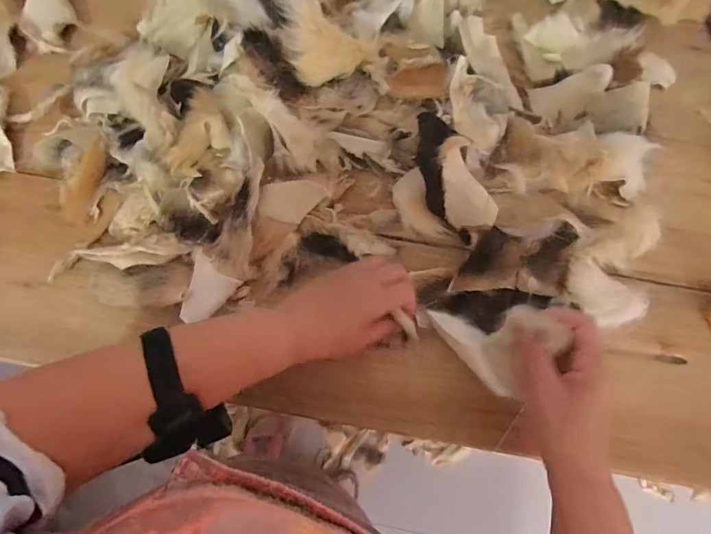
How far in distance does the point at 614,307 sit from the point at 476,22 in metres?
0.391

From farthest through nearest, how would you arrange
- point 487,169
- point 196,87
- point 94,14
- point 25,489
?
point 94,14 → point 487,169 → point 196,87 → point 25,489

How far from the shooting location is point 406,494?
113.6 centimetres

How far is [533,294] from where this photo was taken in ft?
1.455

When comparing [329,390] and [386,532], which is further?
[386,532]

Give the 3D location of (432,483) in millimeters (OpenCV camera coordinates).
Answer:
(212, 592, 1136)

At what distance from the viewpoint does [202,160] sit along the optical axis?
17.54 inches

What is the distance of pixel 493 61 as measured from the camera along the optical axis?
0.537 m

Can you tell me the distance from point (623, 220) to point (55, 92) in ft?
2.284

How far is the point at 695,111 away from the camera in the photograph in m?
0.565

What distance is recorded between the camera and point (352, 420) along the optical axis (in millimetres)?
451

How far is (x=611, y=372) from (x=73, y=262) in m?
0.582

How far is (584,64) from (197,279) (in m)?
0.546

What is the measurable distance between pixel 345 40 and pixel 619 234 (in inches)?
14.94

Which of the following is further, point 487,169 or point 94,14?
point 94,14

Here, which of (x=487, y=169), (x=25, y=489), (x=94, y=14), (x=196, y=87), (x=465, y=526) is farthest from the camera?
(x=465, y=526)

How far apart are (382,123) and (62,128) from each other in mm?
369

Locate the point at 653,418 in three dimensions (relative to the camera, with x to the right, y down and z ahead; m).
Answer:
(0.300, 0.152, 0.417)

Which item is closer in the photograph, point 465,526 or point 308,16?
point 308,16

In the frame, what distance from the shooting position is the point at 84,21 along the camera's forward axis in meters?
0.554

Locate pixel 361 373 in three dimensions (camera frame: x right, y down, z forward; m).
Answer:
(0.007, 0.115, 0.446)

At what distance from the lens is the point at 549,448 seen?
13.70 inches

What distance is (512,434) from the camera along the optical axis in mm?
404
